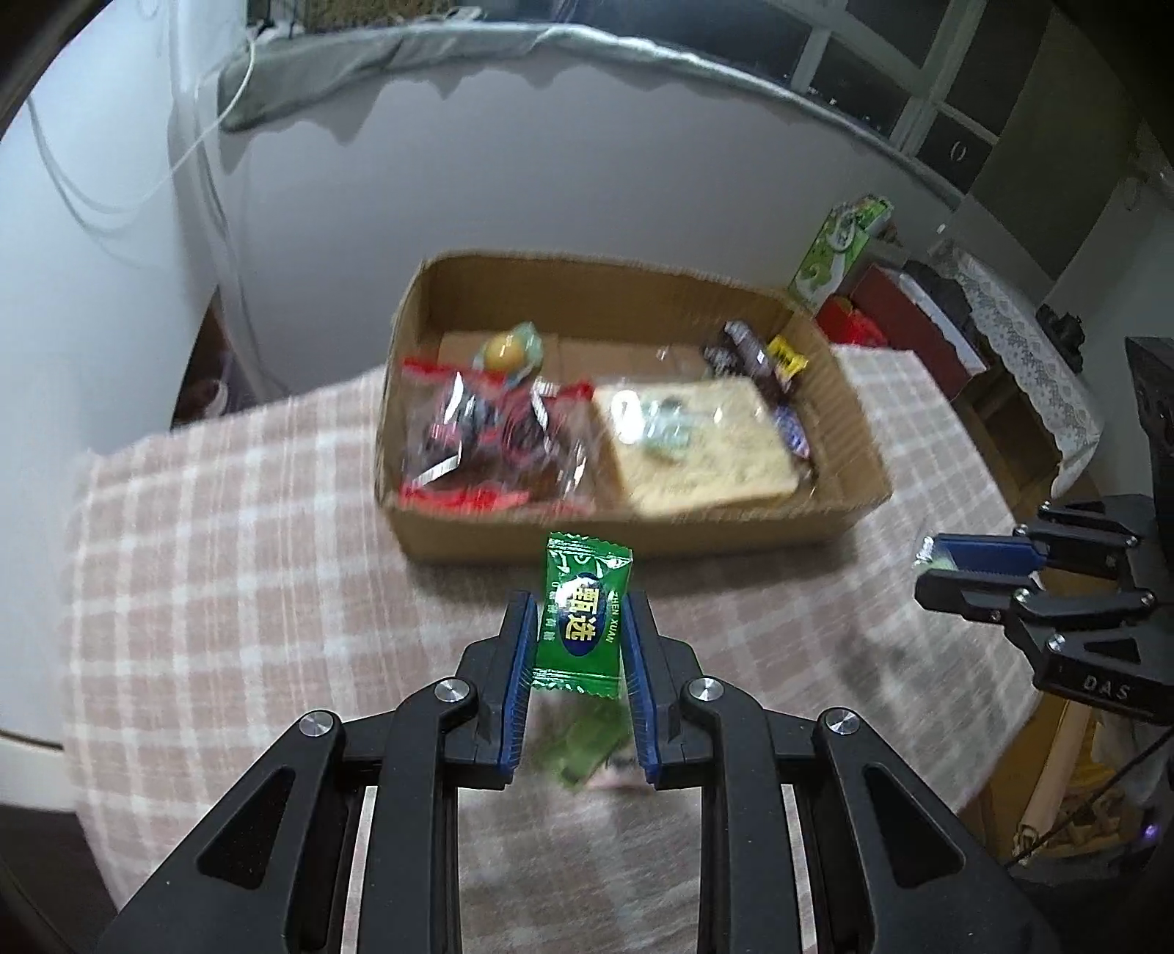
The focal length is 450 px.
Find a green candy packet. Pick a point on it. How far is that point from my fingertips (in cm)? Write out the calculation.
Where the fingertips would meet: pixel (577, 606), depth ≈ 13.1 cm
Green candy packet: pixel (588, 571), depth ≈ 12.6 cm
Forward = object depth - fingertip depth = 12.6 - 13.1 = -0.5 cm
Right of the fingertips ≈ 0.3 cm
Down from the fingertips ≈ -1.1 cm
Distance = √(forward² + right² + down²) = √((-0.5)² + 0.3² + (-1.1)²) = 1.2 cm
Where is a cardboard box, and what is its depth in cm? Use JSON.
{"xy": [609, 319], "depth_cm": 28.2}
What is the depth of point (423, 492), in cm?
16.9
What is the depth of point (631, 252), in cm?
69.6
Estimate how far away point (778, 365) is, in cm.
28.2
